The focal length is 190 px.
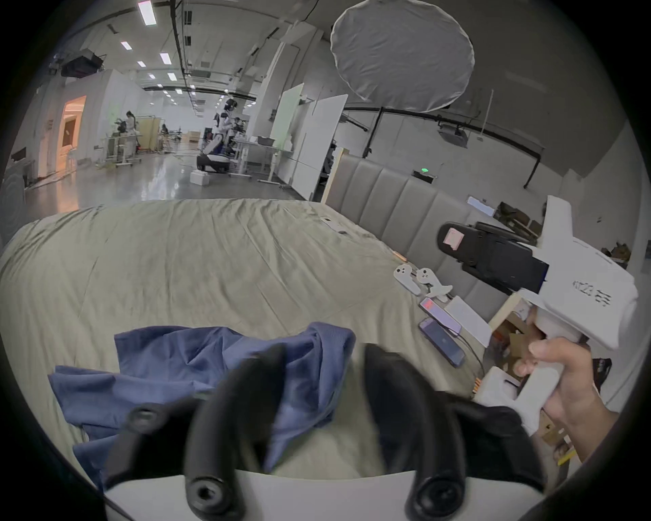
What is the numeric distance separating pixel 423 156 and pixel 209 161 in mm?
6771

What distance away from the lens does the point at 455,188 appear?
524.8 centimetres

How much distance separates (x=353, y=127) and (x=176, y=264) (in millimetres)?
9643

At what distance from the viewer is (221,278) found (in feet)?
1.29

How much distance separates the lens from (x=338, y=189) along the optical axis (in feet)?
3.62

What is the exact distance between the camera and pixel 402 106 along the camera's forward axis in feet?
3.02

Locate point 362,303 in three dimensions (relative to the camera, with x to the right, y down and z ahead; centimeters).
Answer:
(9.4, 10.8, 48.4)

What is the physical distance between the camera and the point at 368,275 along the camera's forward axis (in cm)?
61.5

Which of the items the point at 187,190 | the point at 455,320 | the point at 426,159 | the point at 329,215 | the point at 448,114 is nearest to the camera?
the point at 455,320

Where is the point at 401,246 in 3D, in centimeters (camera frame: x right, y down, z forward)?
(34.9, -6.9, 83.9)

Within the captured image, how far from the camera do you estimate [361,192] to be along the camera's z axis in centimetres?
97.6

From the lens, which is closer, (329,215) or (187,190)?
(329,215)

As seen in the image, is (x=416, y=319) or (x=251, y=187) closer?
(x=416, y=319)

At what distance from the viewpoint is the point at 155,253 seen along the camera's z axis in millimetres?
367

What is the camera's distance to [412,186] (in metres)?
0.76

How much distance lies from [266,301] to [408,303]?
40.8 centimetres

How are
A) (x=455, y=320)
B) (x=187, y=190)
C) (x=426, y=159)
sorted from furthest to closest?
(x=426, y=159) > (x=187, y=190) > (x=455, y=320)

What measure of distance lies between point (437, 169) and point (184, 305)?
7.51 metres

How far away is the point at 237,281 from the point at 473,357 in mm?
673

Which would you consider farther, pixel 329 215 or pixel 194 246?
pixel 329 215

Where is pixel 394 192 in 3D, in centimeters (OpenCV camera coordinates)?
(32.1, -32.5, 83.5)

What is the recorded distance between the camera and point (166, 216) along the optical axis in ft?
1.71

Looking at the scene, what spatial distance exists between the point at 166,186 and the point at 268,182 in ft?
6.25
